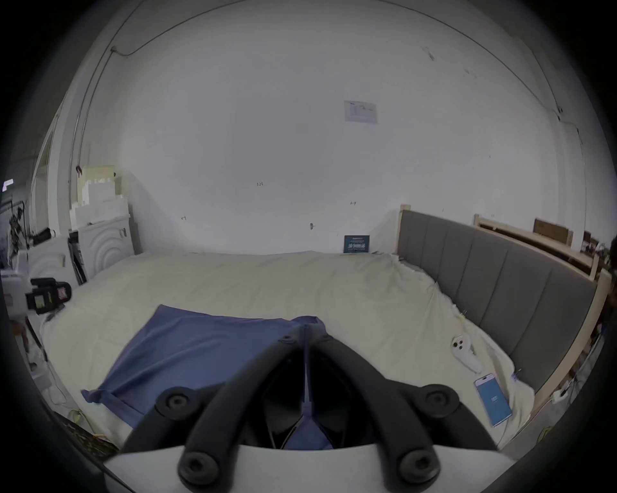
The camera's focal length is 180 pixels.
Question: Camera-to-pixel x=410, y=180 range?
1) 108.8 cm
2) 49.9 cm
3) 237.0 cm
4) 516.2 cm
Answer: 1

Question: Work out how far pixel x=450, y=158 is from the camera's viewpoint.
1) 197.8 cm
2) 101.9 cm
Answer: 2

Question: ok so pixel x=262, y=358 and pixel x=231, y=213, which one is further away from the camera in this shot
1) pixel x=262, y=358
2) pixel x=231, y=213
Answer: 2

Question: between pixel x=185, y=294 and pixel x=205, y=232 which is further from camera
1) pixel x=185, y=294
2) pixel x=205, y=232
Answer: 2

